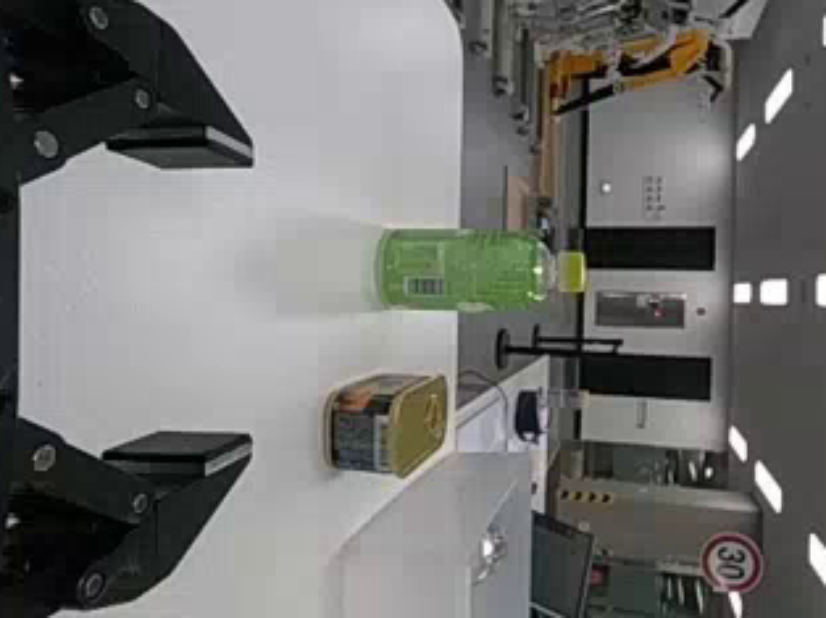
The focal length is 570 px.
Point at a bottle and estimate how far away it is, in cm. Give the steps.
Pixel: (456, 269)
Edges: (377, 270), (585, 270)
Size in pixels = 585 - 377 = 208 px
True size ~ 15.2 cm
Distance = focal length * true size / size in pixels = 570 * 15.2 / 208 = 41.7 cm
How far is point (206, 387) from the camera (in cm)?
25.6
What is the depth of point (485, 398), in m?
1.16
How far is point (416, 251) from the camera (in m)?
0.41
